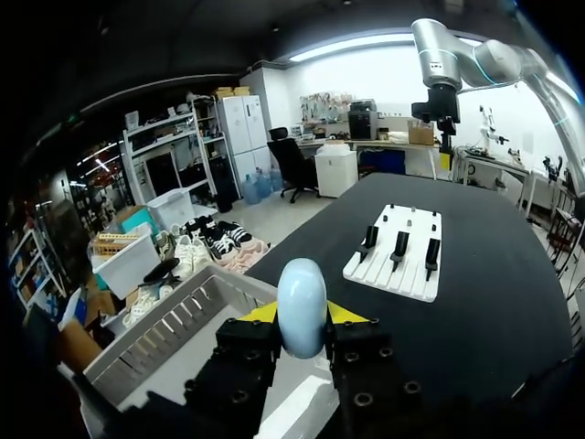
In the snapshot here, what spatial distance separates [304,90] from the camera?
3.143 m

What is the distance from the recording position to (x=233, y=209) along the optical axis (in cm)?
293.4

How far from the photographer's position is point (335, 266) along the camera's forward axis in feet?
1.106

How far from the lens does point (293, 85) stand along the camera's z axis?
321.4 centimetres

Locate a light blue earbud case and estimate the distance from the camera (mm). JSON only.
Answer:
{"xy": [302, 306], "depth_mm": 77}

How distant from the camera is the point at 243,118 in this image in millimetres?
2869

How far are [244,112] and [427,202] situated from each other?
3.415 metres

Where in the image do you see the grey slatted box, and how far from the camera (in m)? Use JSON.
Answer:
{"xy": [173, 330], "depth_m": 0.201}

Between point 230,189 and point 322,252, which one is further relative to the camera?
point 230,189

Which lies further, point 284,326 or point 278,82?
point 278,82

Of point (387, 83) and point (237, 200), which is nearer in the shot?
point (387, 83)

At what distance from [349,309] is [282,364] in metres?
0.118

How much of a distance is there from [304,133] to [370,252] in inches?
146.63

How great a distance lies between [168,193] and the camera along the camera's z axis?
3.943 feet

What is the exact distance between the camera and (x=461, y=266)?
26.5 centimetres

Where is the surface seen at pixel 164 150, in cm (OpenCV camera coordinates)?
(-224.1, -126.3, 224.4)

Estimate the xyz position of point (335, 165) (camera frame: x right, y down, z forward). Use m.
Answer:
(0.374, -0.805, 2.303)

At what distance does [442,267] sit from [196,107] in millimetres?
3822

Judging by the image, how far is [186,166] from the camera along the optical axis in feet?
8.260
